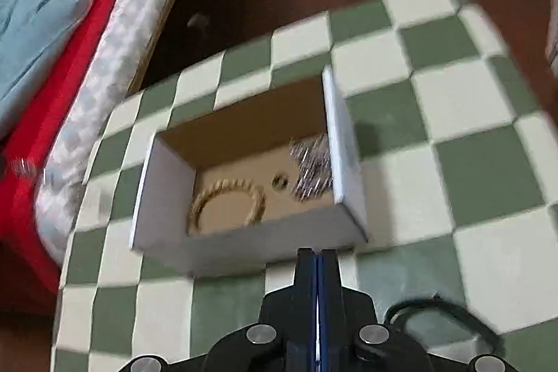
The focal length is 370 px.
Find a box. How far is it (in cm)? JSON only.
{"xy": [246, 139], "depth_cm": 34.9}
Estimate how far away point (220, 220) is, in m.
0.339
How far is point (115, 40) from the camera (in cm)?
70.8
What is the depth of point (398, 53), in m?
0.367
